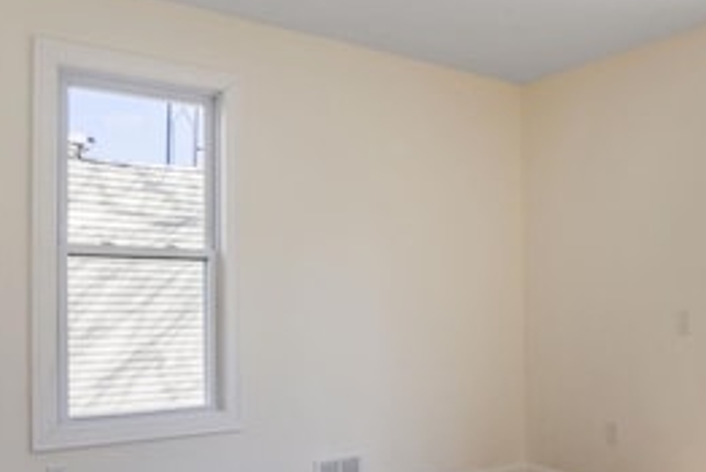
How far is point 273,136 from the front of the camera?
3932 millimetres

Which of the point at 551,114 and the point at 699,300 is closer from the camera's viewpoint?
the point at 699,300

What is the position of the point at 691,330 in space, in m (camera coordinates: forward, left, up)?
(3.59, -1.77, -0.49)

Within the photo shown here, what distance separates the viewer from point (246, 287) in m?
3.79

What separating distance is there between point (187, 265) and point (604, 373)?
2389 millimetres

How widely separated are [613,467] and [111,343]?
2752mm

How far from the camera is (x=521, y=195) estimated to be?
15.7 ft

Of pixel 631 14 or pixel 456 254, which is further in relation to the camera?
pixel 456 254

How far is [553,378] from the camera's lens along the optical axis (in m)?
4.47

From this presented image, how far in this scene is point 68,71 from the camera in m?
3.52

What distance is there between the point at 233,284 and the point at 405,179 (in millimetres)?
1223

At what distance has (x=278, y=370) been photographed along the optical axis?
385 centimetres

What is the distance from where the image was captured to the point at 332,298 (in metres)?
4.04

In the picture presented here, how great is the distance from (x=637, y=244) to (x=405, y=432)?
171 cm

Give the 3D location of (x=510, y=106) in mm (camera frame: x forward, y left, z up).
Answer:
(4814, -1059, 837)

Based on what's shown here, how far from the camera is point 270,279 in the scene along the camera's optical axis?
152 inches

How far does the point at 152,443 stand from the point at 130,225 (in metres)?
1.02

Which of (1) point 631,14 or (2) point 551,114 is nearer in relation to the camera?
(1) point 631,14

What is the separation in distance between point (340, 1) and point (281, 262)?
1.31 m

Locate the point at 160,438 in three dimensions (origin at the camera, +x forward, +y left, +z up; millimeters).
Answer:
(3486, 869, -949)

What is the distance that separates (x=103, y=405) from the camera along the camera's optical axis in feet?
11.3
